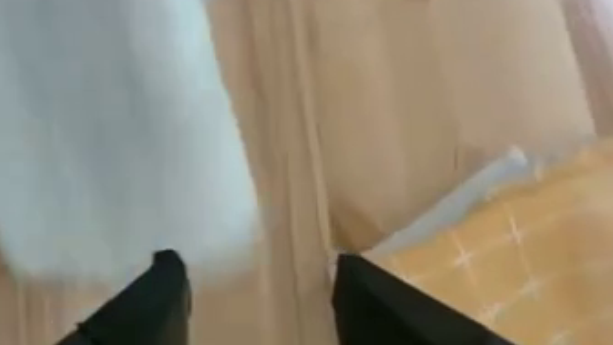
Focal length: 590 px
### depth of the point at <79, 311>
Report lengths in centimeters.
31.4cm

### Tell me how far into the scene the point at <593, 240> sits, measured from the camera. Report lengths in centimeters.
34.3cm

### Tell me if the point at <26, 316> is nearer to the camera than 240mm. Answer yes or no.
no

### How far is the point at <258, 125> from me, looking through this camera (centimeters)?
36.5cm

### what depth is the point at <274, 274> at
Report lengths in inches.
13.5in

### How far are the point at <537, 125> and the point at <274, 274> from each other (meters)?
0.198m

